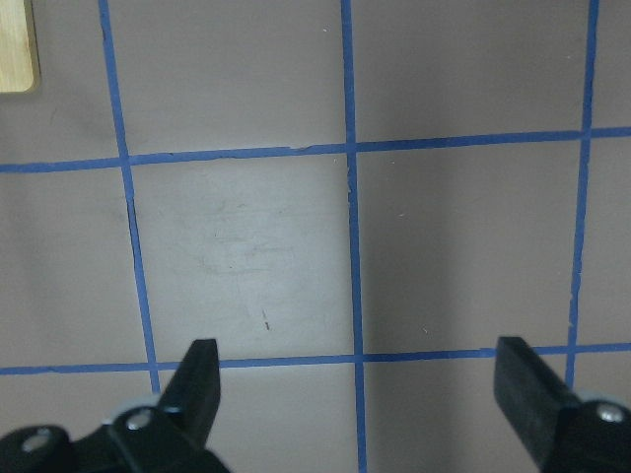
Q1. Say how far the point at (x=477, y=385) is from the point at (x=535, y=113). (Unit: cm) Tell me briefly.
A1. Close to 30.0 cm.

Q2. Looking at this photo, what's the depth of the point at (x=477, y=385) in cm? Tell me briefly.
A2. 50.9 cm from the camera.

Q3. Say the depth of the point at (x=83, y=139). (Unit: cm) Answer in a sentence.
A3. It's about 48.0 cm away.

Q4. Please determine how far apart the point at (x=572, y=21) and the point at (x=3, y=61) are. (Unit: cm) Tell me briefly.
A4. Best guess: 57.6 cm.

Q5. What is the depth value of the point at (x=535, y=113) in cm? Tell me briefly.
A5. Close to 46.9 cm.

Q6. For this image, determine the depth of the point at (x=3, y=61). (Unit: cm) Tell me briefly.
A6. Somewhere near 45.9 cm.

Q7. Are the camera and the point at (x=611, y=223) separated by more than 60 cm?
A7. No.

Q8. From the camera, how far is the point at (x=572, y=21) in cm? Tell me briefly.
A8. 45.7 cm from the camera.

